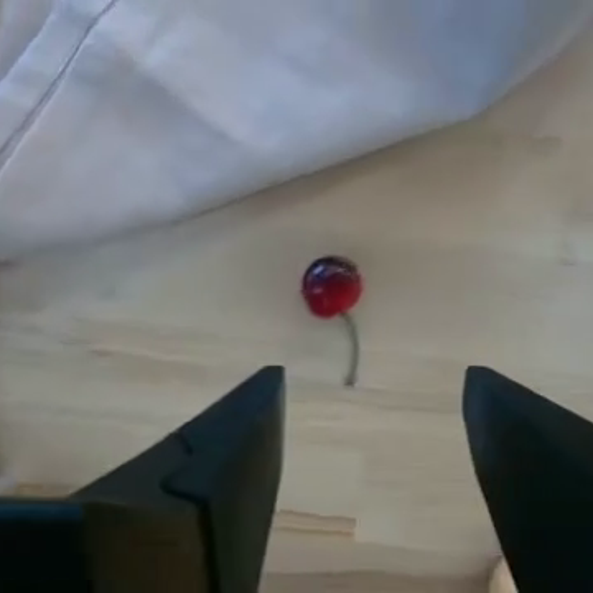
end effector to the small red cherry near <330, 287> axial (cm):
8.8
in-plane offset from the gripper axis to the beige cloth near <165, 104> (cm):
left by 6.9 and up by 5.7
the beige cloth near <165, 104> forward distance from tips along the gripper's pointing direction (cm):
9.7
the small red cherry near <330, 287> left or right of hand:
left
